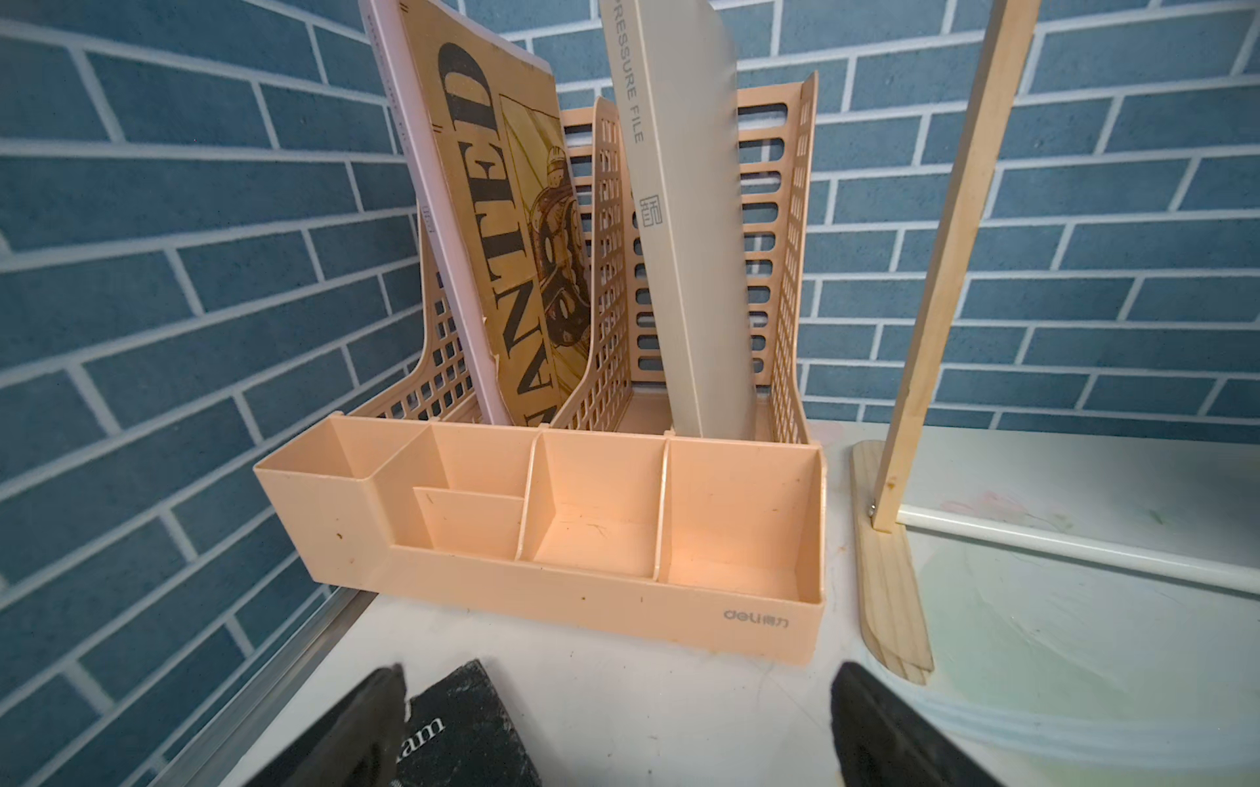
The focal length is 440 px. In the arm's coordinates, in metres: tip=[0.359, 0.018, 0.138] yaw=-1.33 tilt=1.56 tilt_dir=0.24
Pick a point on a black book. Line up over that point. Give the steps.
Black book: at (449, 736)
Spot straight below the gripper: below the picture
Offset right in the picture ≈ -0.083 m
Offset up in the picture ≈ 0.061 m
Picture right, in the arm's axes = (cos(yaw), sin(yaw)) = (cos(-1.33), sin(-1.33)) = (0.238, -0.971)
Picture up, in the arm's axes = (-sin(yaw), cos(yaw)) = (0.971, 0.238)
Move = offset right × picture right + offset up × picture up = -0.083 × (0.238, -0.971) + 0.061 × (0.971, 0.238) = (0.039, 0.095) m
Goal = tip + move = (0.359, 0.018) + (0.039, 0.095) = (0.398, 0.113) m
Distance to move = √(0.039² + 0.095²) = 0.103 m
Lined up before moving (within 0.02 m)? 0.103 ≥ 0.02, so no
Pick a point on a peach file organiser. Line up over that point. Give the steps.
Peach file organiser: at (559, 601)
Spot straight below the gripper: below the picture
Offset right in the picture ≈ -0.035 m
Offset up in the picture ≈ 0.117 m
Picture right, in the arm's axes = (cos(yaw), sin(yaw)) = (cos(-1.33), sin(-1.33)) = (0.238, -0.971)
Picture up, in the arm's axes = (-sin(yaw), cos(yaw)) = (0.971, 0.238)
Move = offset right × picture right + offset up × picture up = -0.035 × (0.238, -0.971) + 0.117 × (0.971, 0.238) = (0.105, 0.062) m
Goal = tip + move = (0.359, 0.018) + (0.105, 0.062) = (0.464, 0.080) m
Distance to move = √(0.105² + 0.062²) = 0.122 m
Lined up before moving (within 0.02 m)? 0.122 ≥ 0.02, so no
